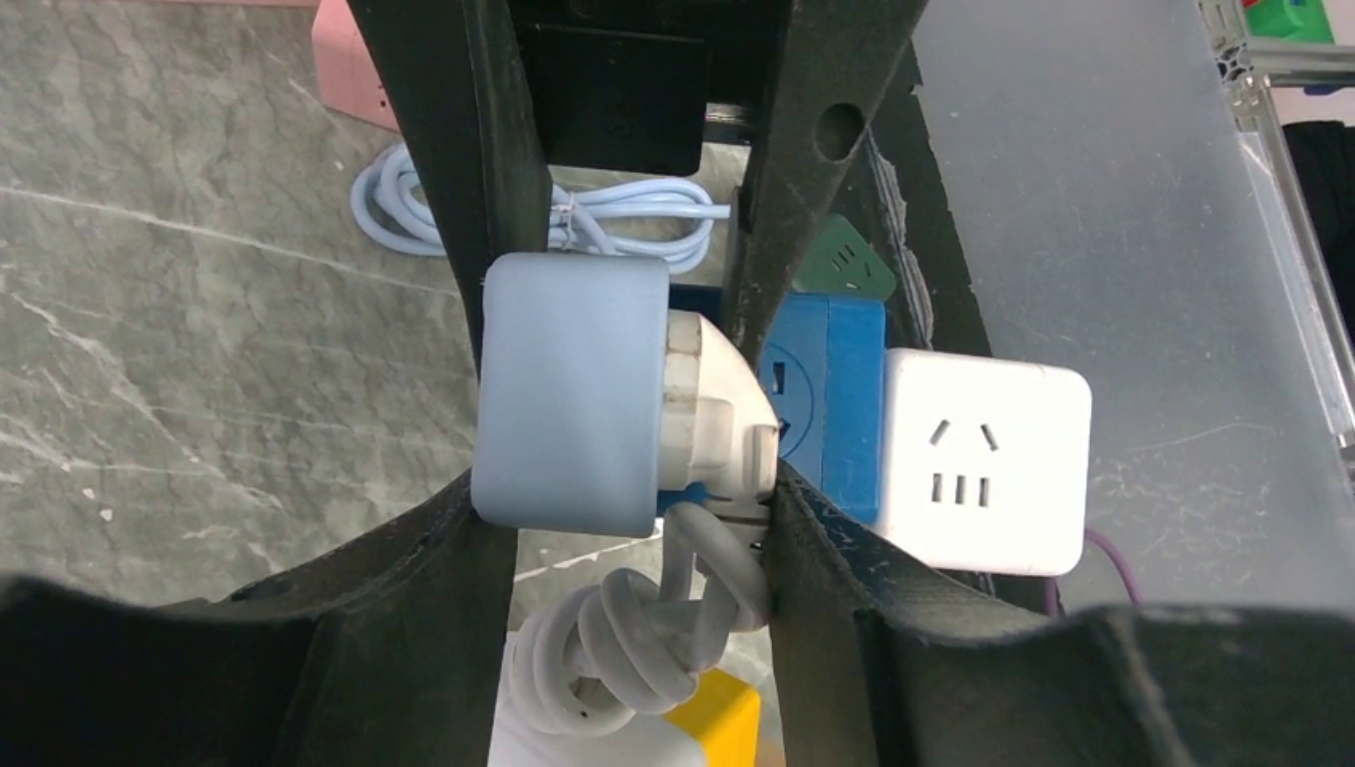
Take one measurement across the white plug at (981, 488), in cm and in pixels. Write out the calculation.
Physical size: about 5.5 cm
Edge pixels: (975, 569), (991, 360)
Size in the image = sqrt((991 - 975)^2 + (569 - 360)^2) = 210 px
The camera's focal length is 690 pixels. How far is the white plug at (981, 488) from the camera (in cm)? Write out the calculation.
Depth = focal length * physical size / size in the image = 690 * 5.5 / 210 = 18.1 cm
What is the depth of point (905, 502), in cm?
18.0
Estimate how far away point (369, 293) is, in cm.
32.5
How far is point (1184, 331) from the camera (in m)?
0.555
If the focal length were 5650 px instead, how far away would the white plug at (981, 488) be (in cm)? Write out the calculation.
Depth = focal length * physical size / size in the image = 5650 * 5.5 / 210 = 148.0 cm
